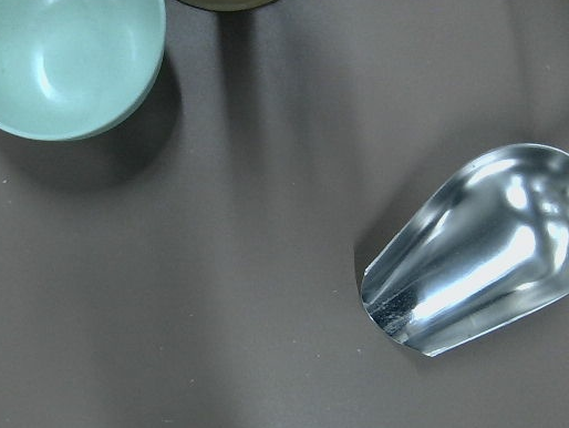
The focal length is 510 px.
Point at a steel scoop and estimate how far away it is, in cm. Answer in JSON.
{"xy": [492, 251], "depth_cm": 31.0}
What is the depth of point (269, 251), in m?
0.34
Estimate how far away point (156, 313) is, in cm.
34.7
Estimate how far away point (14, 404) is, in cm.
35.2
